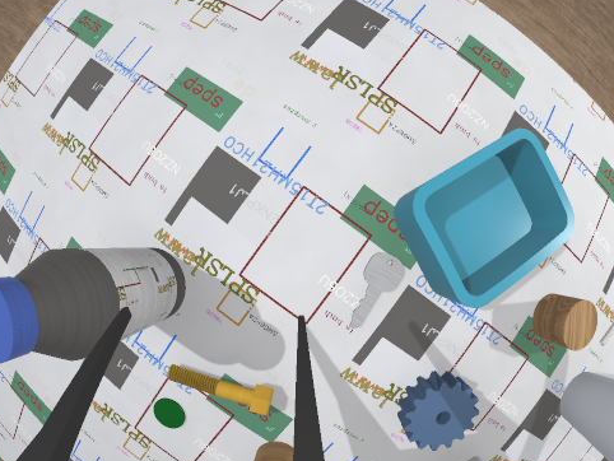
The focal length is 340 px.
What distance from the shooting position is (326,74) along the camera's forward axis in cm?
21.8

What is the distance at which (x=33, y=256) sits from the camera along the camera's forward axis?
22.0cm

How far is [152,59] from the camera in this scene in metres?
0.223

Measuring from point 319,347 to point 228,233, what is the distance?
9.4 centimetres

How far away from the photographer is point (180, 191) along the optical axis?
21.7cm

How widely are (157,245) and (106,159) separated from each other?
0.260 ft

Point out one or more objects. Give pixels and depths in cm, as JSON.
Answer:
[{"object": "cup", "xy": [604, 417], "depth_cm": 14.5}, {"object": "coin", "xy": [168, 413], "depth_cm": 21.0}, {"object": "cylinder", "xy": [564, 321], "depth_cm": 16.9}, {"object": "gear", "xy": [433, 404], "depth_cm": 18.6}, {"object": "bottle", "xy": [78, 301], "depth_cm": 10.9}, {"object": "tray", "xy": [487, 219], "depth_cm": 20.8}]

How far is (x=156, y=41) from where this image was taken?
22.3 centimetres

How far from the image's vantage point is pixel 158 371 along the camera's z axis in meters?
0.213

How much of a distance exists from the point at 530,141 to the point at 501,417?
0.201 metres

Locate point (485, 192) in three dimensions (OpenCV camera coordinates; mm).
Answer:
(122, -26, 209)

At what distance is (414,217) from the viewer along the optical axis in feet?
0.555

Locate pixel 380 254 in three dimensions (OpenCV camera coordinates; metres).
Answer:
(0.046, 0.015, 0.209)

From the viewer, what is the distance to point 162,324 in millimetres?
214

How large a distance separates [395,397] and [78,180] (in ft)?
0.931
